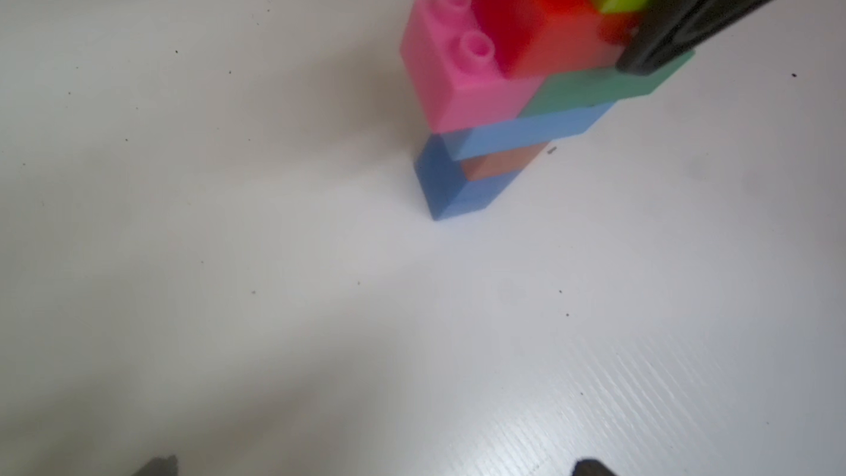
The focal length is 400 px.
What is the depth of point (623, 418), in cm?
18.7
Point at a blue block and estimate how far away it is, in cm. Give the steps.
Location: (529, 130)
Edges: (447, 147), (600, 117)
Apparent size = √((600 - 447)² + (147 - 117)²) = 156 px
Real size ≈ 5.7 cm
Distance = focal length × real size / apparent size = 400 × 5.7 / 156 = 14.6 cm
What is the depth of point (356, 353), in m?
0.169
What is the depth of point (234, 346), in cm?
16.0
